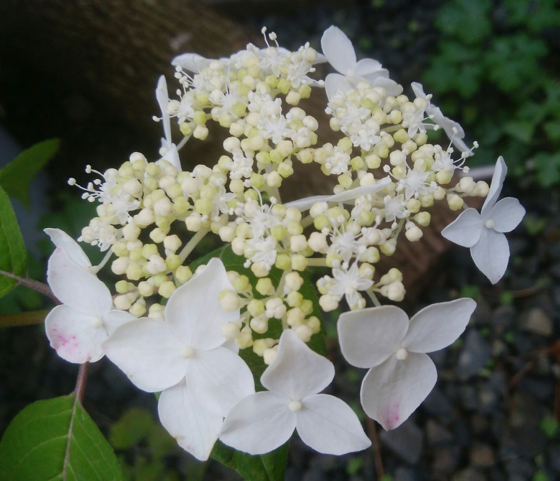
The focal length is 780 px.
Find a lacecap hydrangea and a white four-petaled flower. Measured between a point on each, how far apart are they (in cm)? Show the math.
Lacecap hydrangea: pixel (274, 248), depth: about 18.6 cm
White four-petaled flower: pixel (187, 360), depth: about 19.1 cm
Difference in the image plane: about 3.5 cm
Depth difference = 19.1 - 18.6 = 0.5 cm
Distance = sqrt(difference in the image plane^2 + depth difference^2) = sqrt(3.5^2 + 0.5^2) = 3.5 cm
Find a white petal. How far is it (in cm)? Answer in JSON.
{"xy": [339, 196], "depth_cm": 18.8}
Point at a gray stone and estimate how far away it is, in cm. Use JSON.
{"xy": [472, 355], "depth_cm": 40.9}
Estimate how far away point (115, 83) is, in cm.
39.7
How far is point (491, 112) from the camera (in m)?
0.46
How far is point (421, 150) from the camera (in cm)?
20.7
